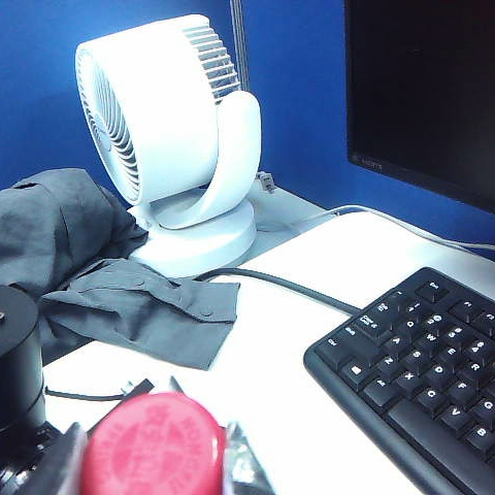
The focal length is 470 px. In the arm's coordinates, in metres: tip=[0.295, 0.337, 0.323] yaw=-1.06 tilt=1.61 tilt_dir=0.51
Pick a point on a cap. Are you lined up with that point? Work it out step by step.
Cap: at (153, 447)
Where the gripper would land if lowered straight down: (154, 428)
Gap right in the picture ~ 0.000 m
Gap up in the picture ~ -0.004 m
Picture right, in the arm's axes = (cos(yaw), sin(yaw)) = (cos(-1.06), sin(-1.06)) = (0.489, -0.872)
Picture up, in the arm's axes = (-sin(yaw), cos(yaw)) = (0.872, 0.489)
Move = gap right * picture right + gap up * picture up = 0.000 * (0.489, -0.872) + (-0.004) * (0.872, 0.489) = (-0.003, -0.002) m
New position = tip + move = (0.295, 0.337) + (-0.003, -0.002) = (0.292, 0.335) m
Length of the move = sqrt((-0.003)**2 + (-0.002)**2) = 0.004 m
Lined up (within 0.02 m)? 0.004 < 0.02, so yes
